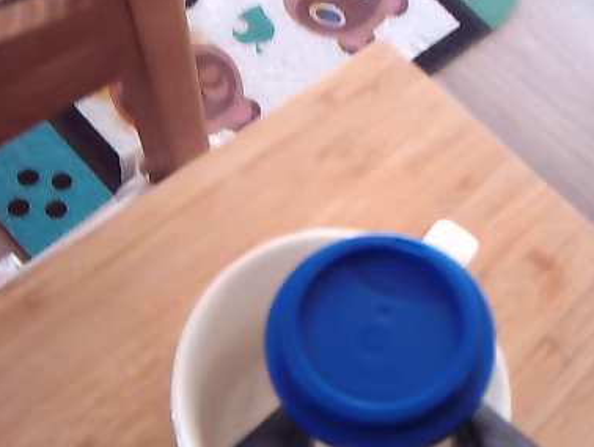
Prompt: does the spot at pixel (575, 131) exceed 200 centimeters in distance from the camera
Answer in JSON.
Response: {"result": false}

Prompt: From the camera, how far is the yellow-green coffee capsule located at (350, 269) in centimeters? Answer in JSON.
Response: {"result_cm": null}

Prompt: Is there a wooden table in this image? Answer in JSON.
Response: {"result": true}

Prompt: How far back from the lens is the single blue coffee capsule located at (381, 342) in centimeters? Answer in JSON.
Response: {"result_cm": 10.0}

